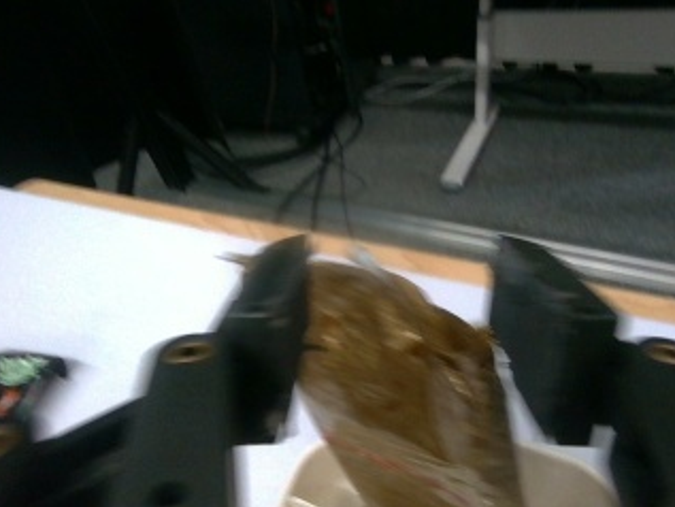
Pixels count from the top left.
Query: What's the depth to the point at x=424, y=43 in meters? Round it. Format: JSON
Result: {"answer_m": 2.0}
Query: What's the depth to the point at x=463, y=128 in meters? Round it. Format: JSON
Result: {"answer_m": 1.7}
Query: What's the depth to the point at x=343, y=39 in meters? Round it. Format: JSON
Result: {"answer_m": 1.5}
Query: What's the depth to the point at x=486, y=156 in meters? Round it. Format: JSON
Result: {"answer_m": 1.5}
